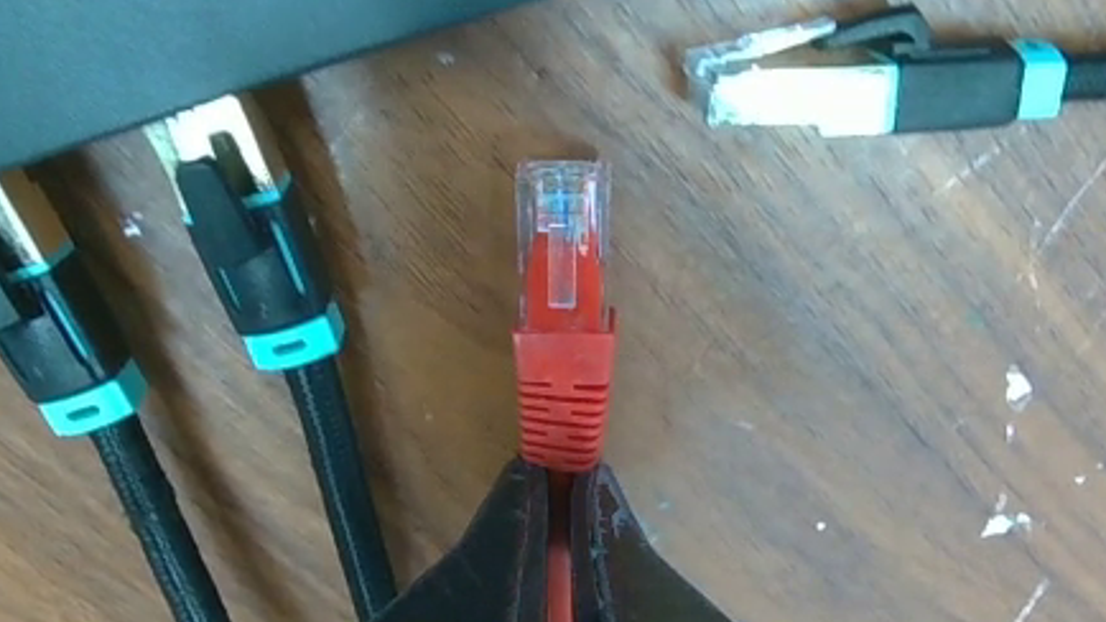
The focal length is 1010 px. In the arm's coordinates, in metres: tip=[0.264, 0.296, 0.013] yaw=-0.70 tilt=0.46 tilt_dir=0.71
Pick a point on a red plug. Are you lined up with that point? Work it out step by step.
Red plug: pixel (567, 327)
Going straight down, the gripper lands at: (558, 464)
Offset right in the image ~ 0.000 m
Offset up in the image ~ 0.029 m
Image right, in the arm's axes = (cos(yaw), sin(yaw)) = (cos(-0.70), sin(-0.70)) = (0.765, -0.644)
Image up, in the arm's axes = (-sin(yaw), cos(yaw)) = (0.644, 0.765)
Move = offset right * image right + offset up * image up = 0.000 * (0.765, -0.644) + 0.029 * (0.644, 0.765) = (0.019, 0.022) m
Target = tip + move = (0.264, 0.296) + (0.019, 0.022) = (0.283, 0.318) m
Length of the move = sqrt(0.019**2 + 0.022**2) = 0.029 m
Lined up (within 0.02 m)? 0.029 >= 0.02, so no
